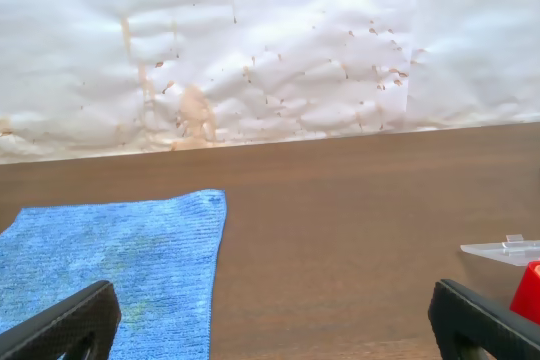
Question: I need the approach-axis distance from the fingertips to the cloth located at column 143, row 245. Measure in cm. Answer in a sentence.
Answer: The approach depth from the fingertips to the cloth located at column 143, row 245 is about 22.2 cm.

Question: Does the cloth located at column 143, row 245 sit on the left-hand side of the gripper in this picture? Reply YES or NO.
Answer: YES.

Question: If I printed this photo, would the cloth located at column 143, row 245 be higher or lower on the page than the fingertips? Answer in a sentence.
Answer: In the photo, the cloth located at column 143, row 245 appears higher than the fingertips.

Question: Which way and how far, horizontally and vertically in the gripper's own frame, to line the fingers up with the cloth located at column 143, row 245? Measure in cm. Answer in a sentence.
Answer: To center the cloth located at column 143, row 245 on the tool axis, the gripper moves 15.8 cm left and 16.0 cm down.

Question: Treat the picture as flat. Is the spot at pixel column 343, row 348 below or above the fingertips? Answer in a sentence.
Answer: The spot at pixel column 343, row 348 appears below the fingertips in the picture.

